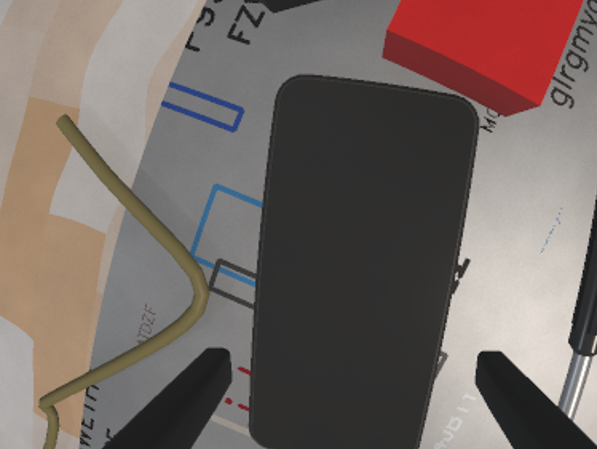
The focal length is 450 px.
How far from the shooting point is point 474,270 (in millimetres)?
155

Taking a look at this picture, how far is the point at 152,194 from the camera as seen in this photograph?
168 mm

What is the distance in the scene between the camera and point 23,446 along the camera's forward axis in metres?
0.199

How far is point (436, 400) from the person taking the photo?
163 mm

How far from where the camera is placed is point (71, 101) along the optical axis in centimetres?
16.9

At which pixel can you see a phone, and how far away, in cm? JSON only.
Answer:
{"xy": [356, 264], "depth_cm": 15.2}

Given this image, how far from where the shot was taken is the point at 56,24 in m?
0.166
